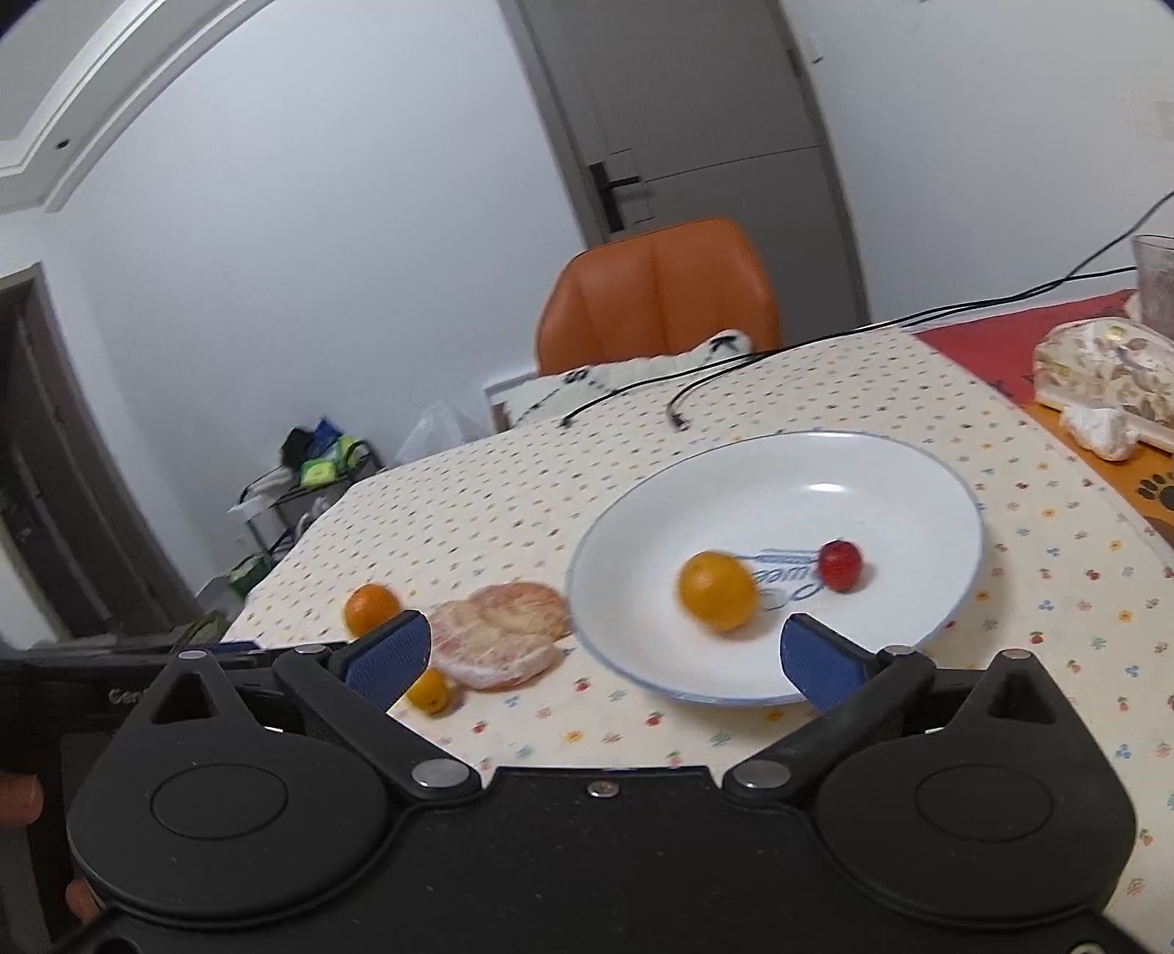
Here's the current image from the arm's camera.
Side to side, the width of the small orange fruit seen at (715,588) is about 4.0 centimeters.
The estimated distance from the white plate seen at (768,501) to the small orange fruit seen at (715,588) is 10.2 centimeters.
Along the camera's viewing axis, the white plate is 32.3 centimeters out.
